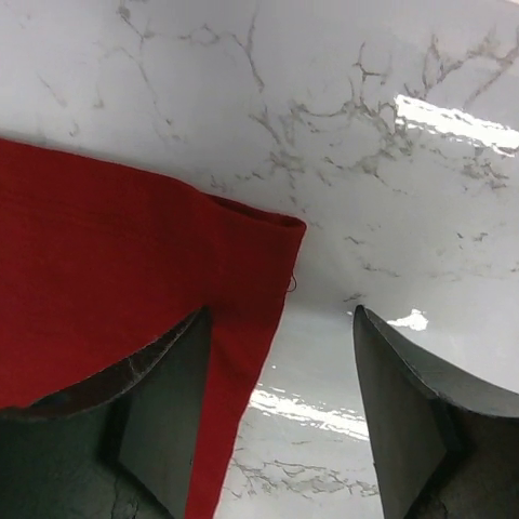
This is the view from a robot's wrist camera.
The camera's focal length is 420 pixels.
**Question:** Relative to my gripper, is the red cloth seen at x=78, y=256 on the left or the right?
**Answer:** left

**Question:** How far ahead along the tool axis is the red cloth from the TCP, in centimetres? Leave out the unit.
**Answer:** 2.0

